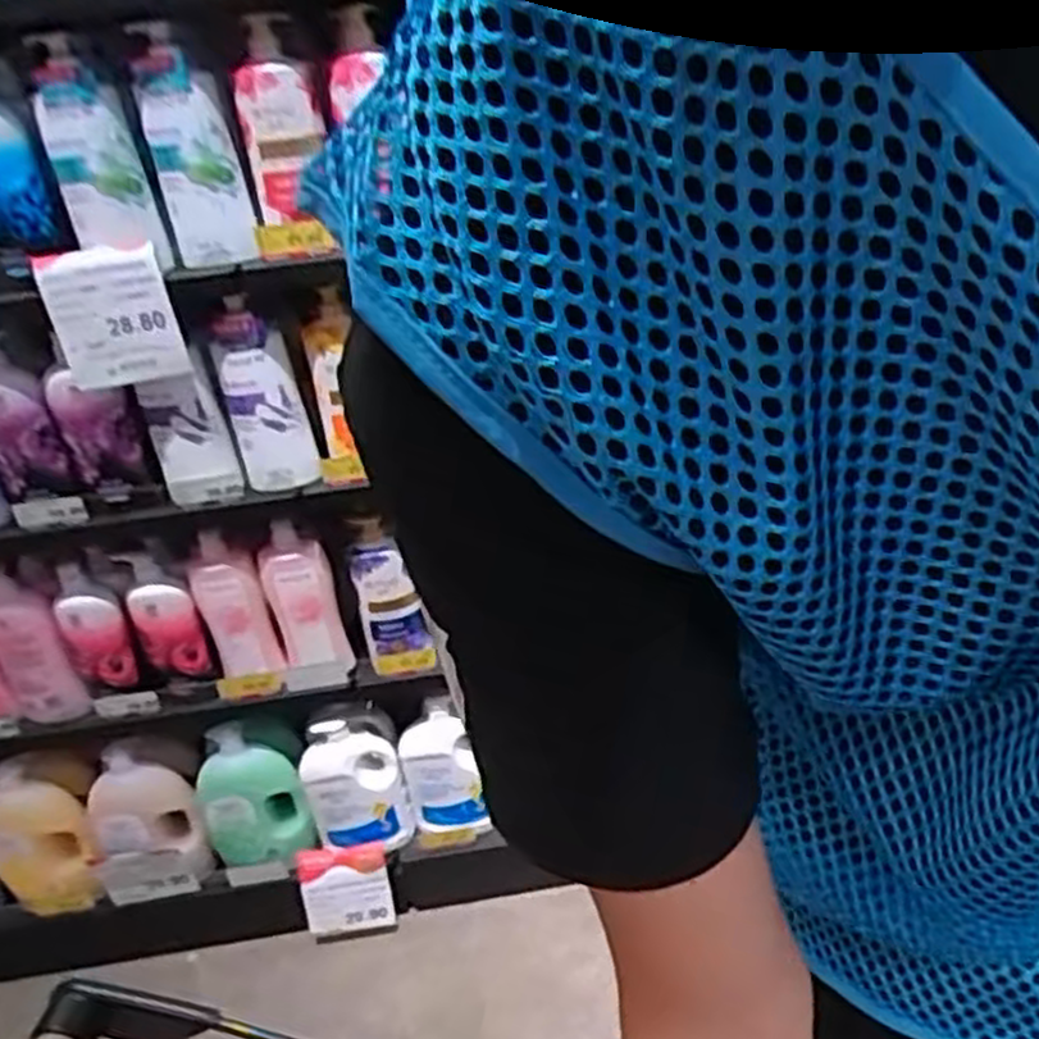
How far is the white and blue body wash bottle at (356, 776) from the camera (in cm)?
160.1
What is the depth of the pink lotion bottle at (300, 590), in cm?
144.1
